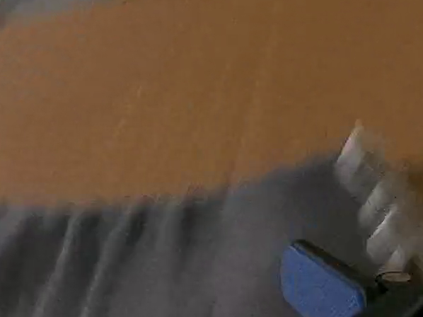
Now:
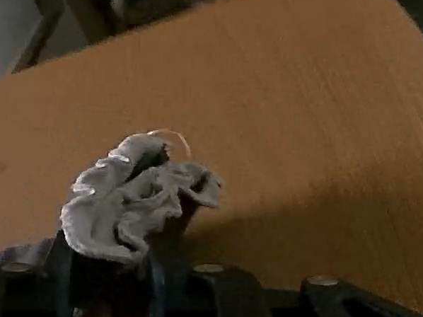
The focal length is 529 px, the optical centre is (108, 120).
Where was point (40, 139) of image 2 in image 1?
[173, 50]
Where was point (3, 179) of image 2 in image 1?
[137, 81]
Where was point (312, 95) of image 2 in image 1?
out of view
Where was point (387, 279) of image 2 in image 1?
out of view
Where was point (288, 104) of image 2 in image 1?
[403, 44]
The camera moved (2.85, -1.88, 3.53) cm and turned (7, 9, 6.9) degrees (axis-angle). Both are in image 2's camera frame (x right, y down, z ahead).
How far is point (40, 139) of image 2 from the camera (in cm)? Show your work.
Match in image 1: (173, 50)
Lens distortion: small
Without the rotation = (173, 50) rotated by (-7, -9, -6.9) degrees = (85, 113)
Parallax in x = 85 − 40 = 45 px
Pixels from centre = 85 − 108 = -23 px
Depth = (focal length × move right − pixels from centre × move ahead) ÷ parallax = (529 × 2.85 − (-23) × 3.53) ÷ 45 = (1507.65 − (-81.19)) ÷ 45 = 1588.84 ÷ 45 = 35.3 cm
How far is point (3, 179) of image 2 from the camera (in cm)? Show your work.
Match in image 1: (137, 81)
Lens distortion: small
Without the rotation = (137, 81) rotated by (-7, -9, -6.9) degrees = (53, 147)
Parallax in x = 53 − 3 = 50 px
Pixels from centre = 53 − 108 = -55 px
Depth = (focal length × move right − pixels from centre × move ahead) ÷ parallax = (529 × 2.85 − (-55) × 3.53) ÷ 50 = (1507.65 − (-194.15)) ÷ 50 = 1701.8 ÷ 50 = 34.0 cm
